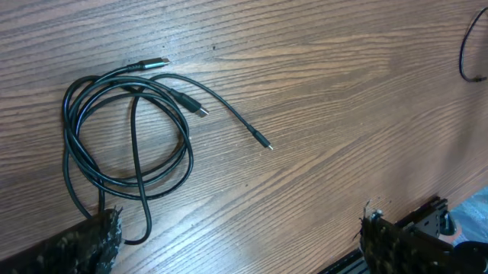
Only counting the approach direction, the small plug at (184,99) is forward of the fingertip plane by 8 inches.
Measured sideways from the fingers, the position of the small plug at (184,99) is 3 inches left.
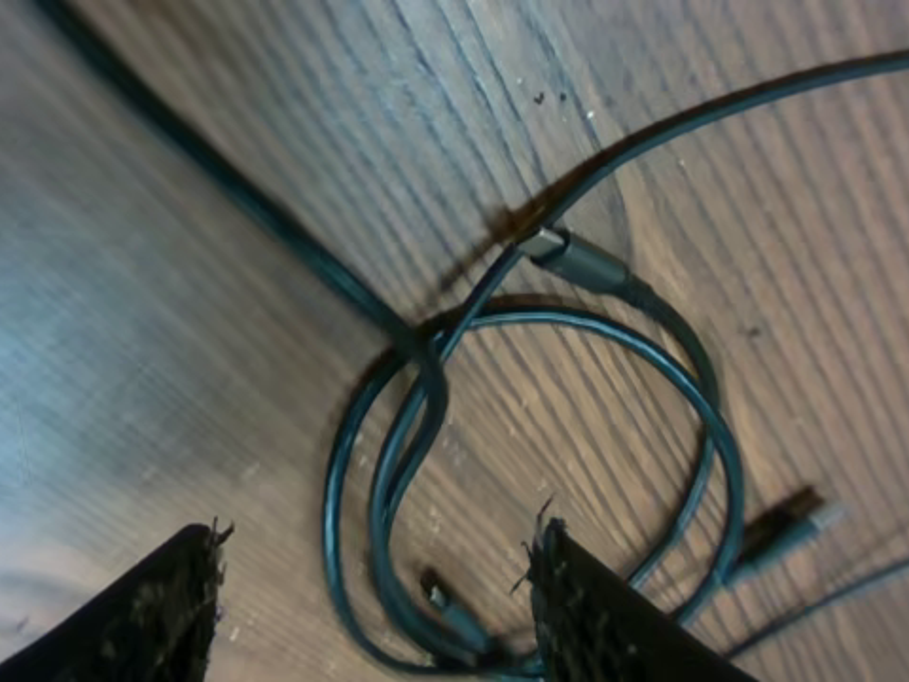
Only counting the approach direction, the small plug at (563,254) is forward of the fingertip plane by 3 inches.
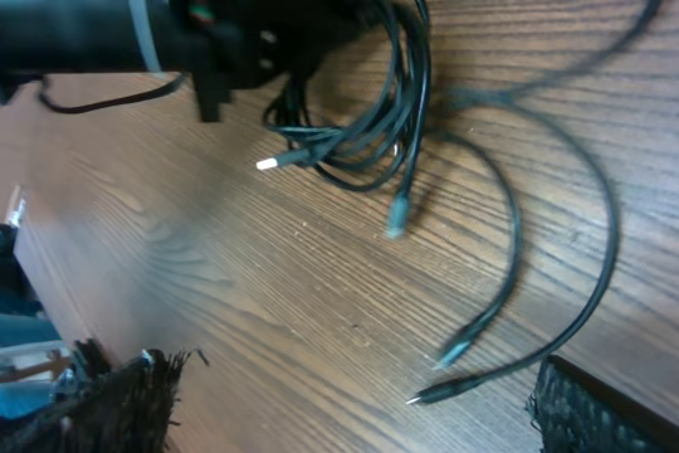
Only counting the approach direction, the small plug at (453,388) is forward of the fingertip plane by 4 inches.
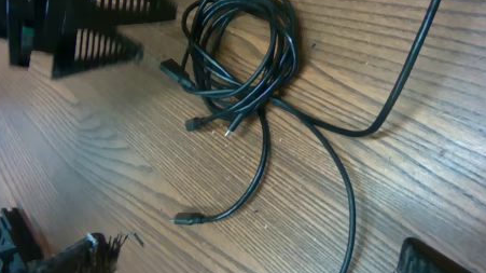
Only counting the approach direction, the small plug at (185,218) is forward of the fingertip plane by 7 inches.
